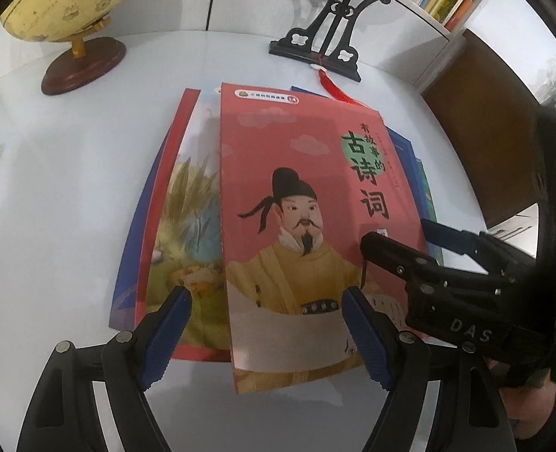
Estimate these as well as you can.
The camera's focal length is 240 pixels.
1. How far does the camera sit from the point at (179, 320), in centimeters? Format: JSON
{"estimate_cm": 9.1}
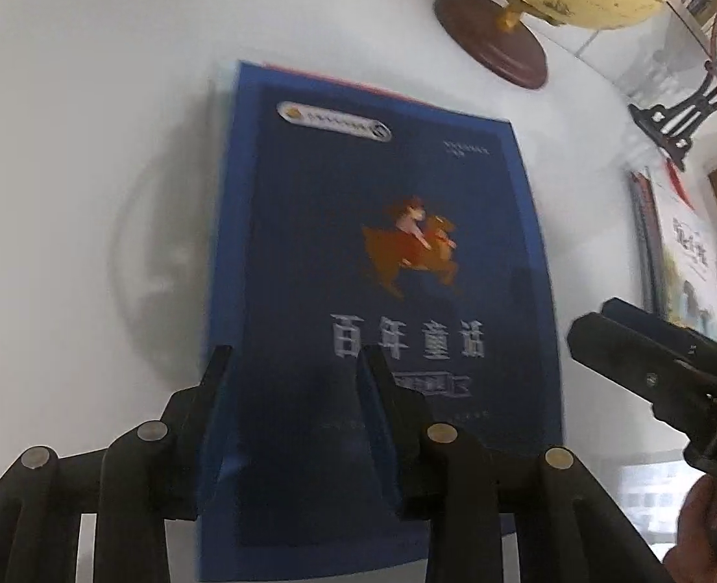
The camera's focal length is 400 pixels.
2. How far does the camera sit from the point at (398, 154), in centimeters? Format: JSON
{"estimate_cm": 18.3}
